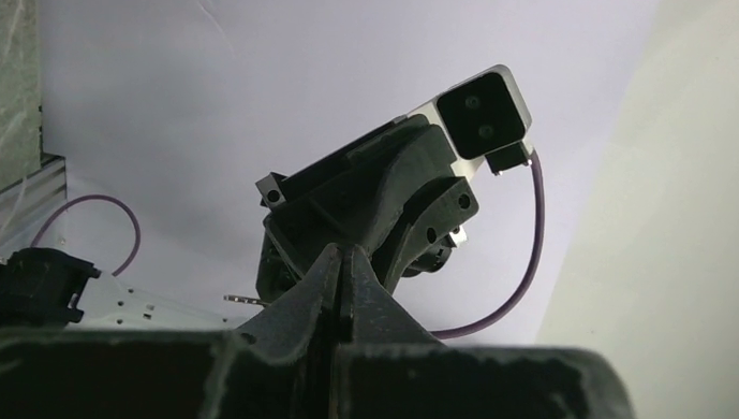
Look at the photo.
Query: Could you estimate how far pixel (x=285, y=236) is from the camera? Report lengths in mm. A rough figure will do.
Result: 208
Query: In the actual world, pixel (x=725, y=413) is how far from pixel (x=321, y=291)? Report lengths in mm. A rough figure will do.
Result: 1584
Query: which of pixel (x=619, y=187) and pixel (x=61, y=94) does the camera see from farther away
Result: pixel (x=619, y=187)
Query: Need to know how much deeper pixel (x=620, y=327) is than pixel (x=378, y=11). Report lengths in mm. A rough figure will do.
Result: 421
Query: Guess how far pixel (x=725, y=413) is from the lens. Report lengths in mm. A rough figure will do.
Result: 1246
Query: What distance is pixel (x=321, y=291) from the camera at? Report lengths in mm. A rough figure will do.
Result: 100
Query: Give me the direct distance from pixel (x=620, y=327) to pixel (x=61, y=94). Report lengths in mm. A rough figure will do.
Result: 1203
